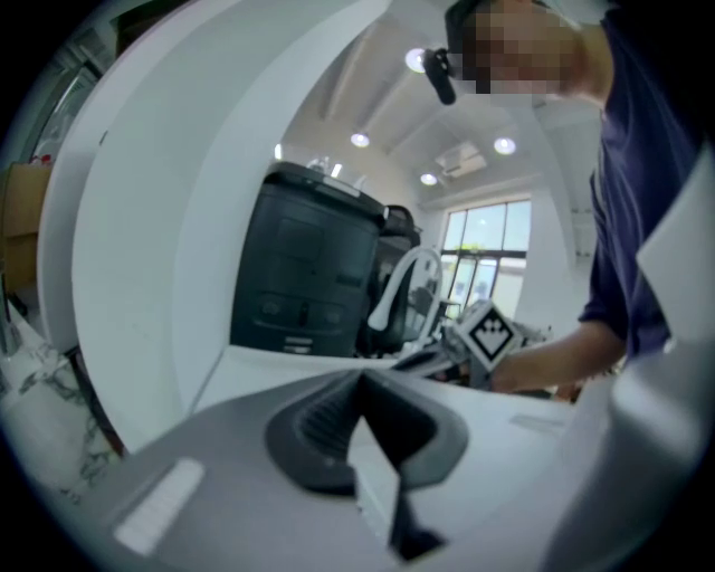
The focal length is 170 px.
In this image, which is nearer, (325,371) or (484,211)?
(325,371)

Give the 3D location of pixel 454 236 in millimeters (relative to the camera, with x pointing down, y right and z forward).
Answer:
(-1914, 3542, 5642)

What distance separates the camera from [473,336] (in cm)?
17.6

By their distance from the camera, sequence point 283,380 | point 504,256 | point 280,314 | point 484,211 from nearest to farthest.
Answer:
point 283,380, point 280,314, point 504,256, point 484,211

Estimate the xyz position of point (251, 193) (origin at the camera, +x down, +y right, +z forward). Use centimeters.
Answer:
(-19.1, -21.8, 28.2)

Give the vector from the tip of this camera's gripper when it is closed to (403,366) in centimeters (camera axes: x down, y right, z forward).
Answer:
(6.9, 6.1, 13.0)

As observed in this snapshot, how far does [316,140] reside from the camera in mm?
4250

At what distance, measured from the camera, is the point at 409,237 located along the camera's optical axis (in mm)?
765

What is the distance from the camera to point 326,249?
1.901ft

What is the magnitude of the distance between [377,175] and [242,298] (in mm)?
6304

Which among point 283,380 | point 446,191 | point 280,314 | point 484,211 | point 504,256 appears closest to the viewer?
point 283,380

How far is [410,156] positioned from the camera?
4801 millimetres

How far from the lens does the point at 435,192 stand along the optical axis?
5.667 metres

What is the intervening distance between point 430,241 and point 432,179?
2370mm

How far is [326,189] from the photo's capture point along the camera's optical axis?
1.644ft

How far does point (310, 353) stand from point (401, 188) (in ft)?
22.027

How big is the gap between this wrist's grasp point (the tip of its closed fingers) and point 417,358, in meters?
0.175

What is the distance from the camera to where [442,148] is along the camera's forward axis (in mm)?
3964

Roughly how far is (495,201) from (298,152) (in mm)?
6419

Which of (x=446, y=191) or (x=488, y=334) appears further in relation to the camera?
(x=446, y=191)

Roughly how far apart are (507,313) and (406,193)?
529.8 cm

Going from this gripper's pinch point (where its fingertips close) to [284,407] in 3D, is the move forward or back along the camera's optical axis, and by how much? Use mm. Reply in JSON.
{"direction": "back", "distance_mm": 59}

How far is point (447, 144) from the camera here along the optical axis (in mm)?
3770

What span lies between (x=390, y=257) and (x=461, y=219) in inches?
244.82

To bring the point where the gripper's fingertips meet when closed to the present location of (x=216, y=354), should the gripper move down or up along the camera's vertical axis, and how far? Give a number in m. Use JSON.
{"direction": "down", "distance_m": 0.083}

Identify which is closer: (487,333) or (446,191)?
(487,333)

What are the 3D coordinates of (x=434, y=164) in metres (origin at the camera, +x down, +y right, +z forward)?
(-4.271, 2.600, 4.790)
